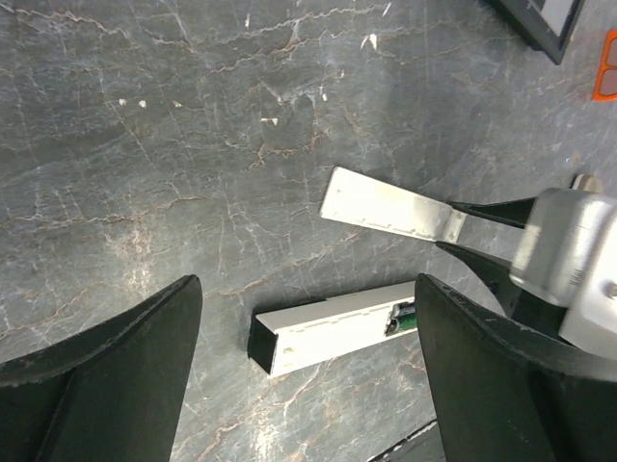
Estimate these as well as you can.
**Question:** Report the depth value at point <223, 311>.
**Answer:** 0.212 m

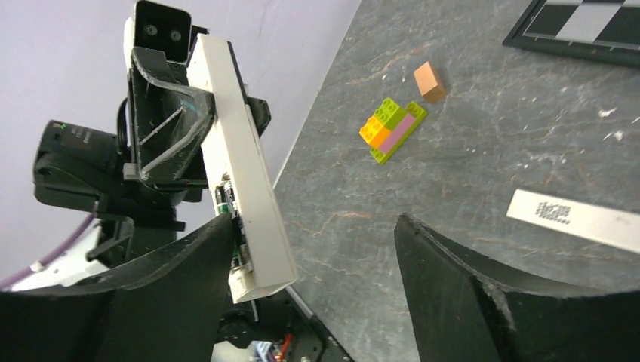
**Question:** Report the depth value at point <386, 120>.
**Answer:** 0.431 m

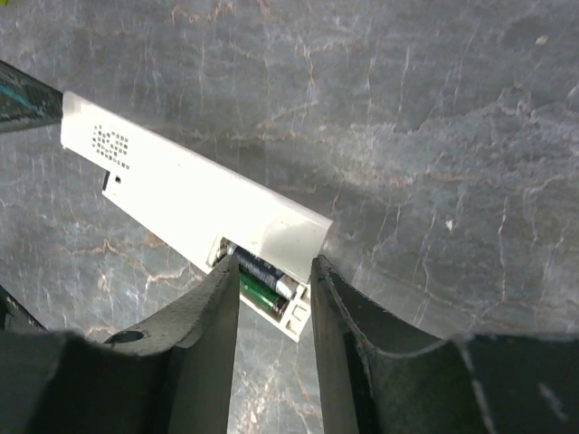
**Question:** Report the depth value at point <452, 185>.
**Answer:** 0.164 m

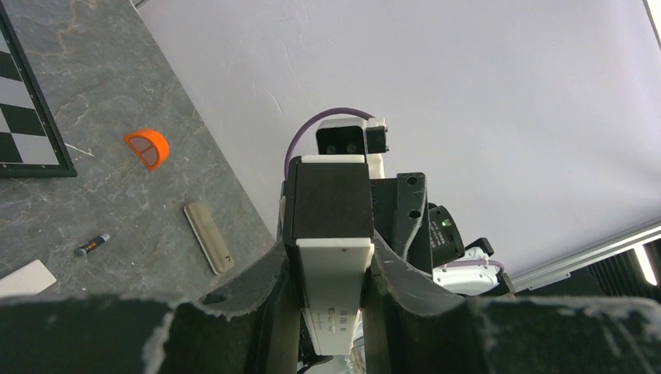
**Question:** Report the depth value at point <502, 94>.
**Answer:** 0.737 m

